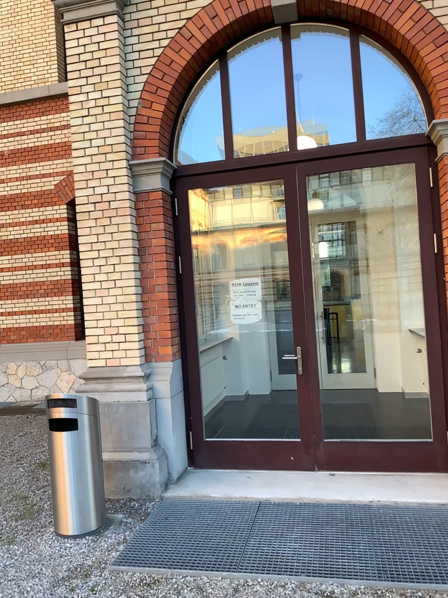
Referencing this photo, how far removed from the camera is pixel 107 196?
440 cm

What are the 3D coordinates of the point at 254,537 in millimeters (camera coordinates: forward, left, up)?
(3271, -207, -1620)

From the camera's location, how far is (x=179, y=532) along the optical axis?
11.2 ft

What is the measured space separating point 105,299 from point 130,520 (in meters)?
1.84

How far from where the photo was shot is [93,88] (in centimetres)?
443

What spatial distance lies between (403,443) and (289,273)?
1754 mm

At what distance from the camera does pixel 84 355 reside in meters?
4.54

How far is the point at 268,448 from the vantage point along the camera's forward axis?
14.7 ft

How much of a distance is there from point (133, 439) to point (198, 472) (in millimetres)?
700

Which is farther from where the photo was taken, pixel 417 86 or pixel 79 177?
pixel 79 177

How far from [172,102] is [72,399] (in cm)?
271

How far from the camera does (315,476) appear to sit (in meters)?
4.21

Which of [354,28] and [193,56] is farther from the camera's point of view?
[193,56]

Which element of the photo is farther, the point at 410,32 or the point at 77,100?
the point at 77,100

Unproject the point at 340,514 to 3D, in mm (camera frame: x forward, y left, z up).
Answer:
(3523, -839, -1578)

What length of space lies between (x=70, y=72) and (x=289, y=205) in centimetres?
232

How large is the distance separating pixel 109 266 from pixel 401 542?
3075mm

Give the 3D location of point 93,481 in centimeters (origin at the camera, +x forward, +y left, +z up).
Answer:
(355, 93, -136)

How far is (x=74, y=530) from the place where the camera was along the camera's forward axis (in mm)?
3484

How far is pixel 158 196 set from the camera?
4559mm

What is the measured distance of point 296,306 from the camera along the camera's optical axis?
4.40 metres
